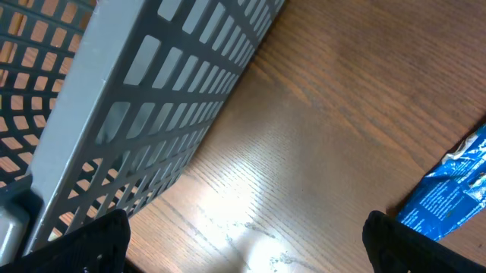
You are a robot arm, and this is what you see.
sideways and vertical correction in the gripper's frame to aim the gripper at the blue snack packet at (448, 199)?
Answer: right by 229 mm, down by 112 mm
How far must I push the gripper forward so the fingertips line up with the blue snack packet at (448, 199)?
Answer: 145 mm
